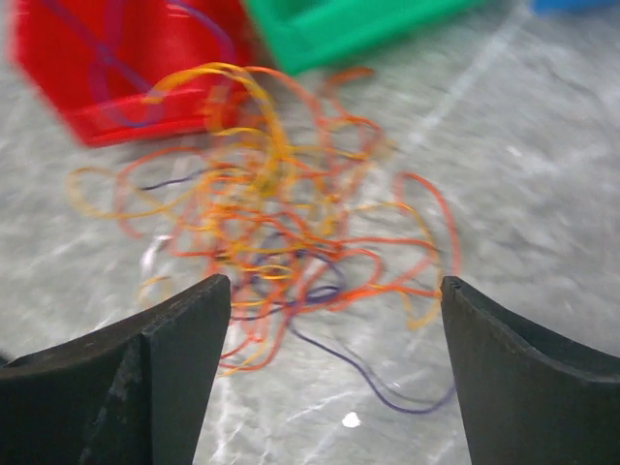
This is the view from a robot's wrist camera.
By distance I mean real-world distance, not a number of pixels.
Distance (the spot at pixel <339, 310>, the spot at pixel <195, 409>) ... 14.5 centimetres
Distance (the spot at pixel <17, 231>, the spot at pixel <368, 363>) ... 30.3 centimetres
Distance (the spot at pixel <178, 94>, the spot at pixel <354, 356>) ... 18.8 centimetres
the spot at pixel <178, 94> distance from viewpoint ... 25.9 centimetres
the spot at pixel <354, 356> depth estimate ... 24.9 centimetres
